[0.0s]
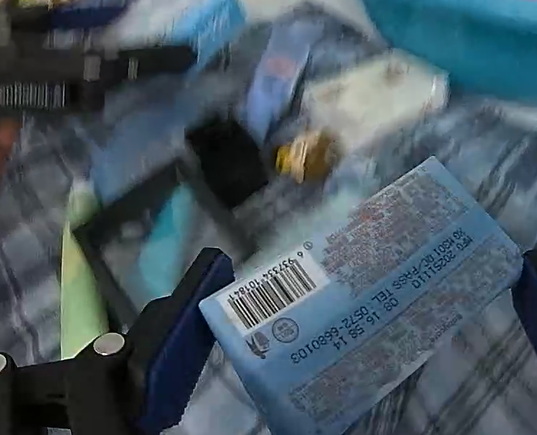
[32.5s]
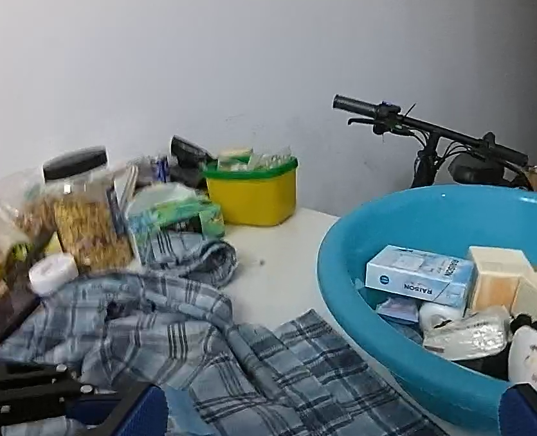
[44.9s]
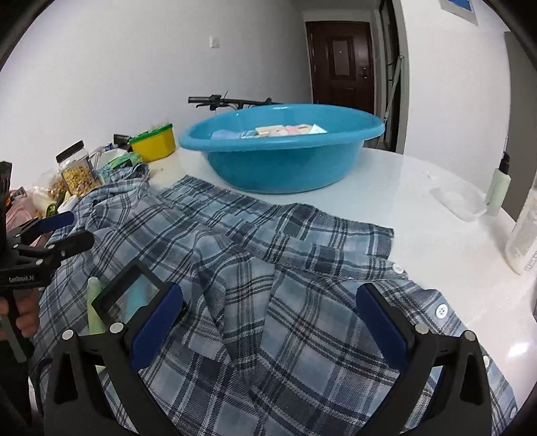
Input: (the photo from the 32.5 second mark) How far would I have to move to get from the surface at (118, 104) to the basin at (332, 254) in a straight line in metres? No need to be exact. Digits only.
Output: 0.64
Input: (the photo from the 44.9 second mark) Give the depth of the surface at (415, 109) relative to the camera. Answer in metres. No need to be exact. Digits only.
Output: 0.95
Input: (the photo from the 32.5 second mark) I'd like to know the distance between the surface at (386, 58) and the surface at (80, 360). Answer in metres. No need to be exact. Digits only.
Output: 1.29
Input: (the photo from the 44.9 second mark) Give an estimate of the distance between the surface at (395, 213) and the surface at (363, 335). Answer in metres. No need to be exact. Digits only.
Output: 0.18
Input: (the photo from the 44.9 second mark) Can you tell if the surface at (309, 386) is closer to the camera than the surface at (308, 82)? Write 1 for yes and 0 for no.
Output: 1
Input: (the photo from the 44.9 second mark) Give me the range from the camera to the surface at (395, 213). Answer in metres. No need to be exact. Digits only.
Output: 0.24
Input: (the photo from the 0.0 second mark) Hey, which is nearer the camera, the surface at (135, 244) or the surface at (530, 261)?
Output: surface at (530, 261)
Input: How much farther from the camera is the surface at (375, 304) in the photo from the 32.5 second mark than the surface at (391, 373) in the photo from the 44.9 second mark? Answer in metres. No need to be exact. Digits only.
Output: 0.23
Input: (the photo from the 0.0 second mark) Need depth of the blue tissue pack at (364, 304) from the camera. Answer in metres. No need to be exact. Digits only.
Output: 0.10
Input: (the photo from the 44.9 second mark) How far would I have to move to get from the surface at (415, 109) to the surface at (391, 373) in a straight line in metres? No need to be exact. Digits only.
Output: 1.52
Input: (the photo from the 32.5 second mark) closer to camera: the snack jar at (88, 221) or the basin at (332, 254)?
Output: basin
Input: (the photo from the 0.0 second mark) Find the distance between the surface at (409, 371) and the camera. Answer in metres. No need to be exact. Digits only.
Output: 0.09
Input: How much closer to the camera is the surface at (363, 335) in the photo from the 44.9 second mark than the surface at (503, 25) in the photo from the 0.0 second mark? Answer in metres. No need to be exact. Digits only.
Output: 0.05
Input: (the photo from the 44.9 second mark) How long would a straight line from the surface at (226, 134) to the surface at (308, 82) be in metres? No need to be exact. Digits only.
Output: 3.80
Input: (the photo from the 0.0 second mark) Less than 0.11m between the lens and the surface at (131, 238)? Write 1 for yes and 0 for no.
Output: 0
